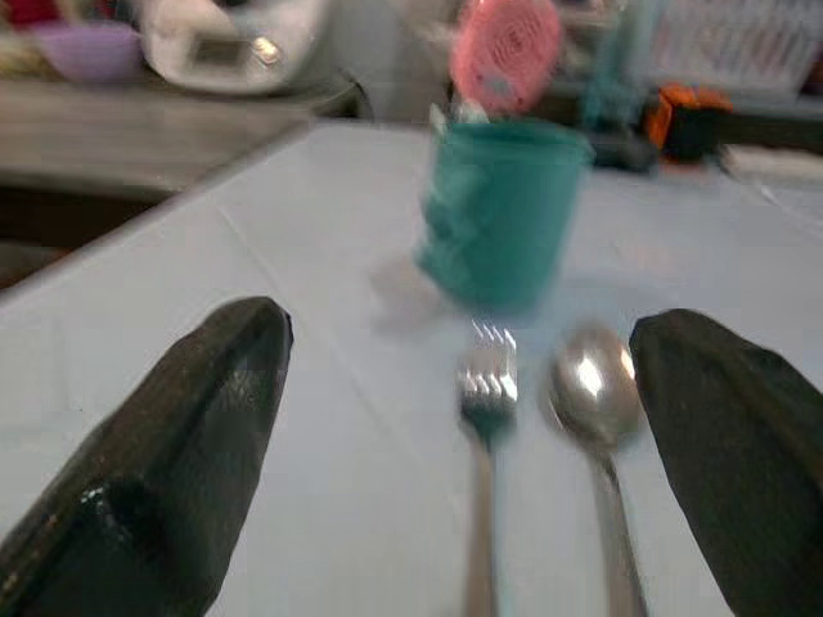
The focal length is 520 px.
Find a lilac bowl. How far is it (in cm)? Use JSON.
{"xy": [93, 52], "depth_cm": 79.9}
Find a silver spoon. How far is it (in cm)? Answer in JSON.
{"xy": [593, 388], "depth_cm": 20.7}
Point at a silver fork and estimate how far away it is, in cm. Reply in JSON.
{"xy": [486, 375], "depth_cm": 22.5}
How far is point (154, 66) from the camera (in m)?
0.81
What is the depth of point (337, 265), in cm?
32.4
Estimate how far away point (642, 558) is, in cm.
16.1
